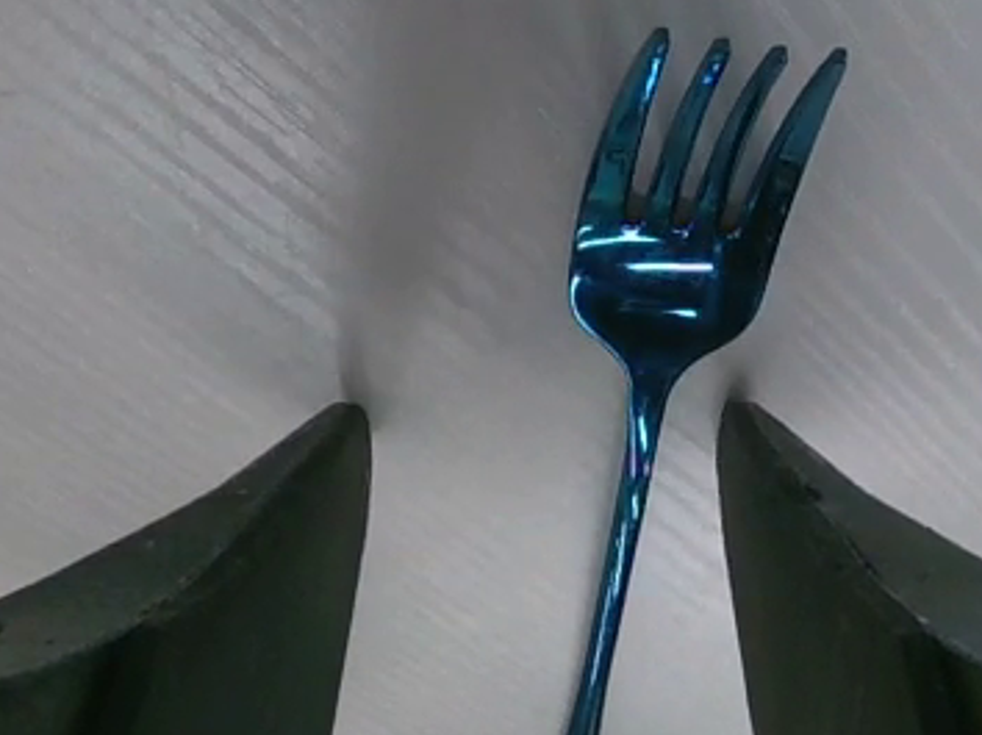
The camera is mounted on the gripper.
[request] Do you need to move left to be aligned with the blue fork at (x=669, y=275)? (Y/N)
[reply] N
